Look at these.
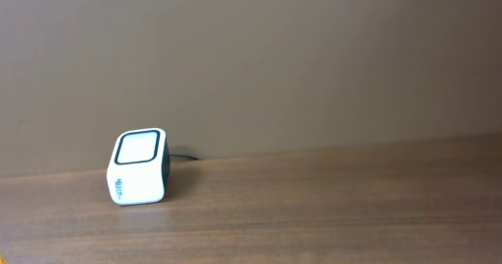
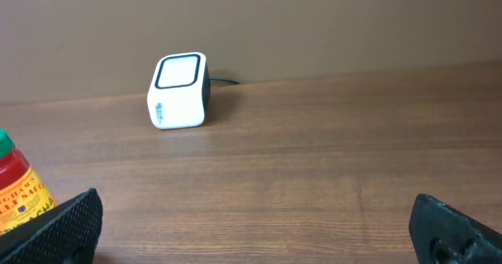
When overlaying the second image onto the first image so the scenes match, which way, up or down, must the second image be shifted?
Down.

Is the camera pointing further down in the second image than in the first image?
Yes.

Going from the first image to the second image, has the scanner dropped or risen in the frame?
Risen.

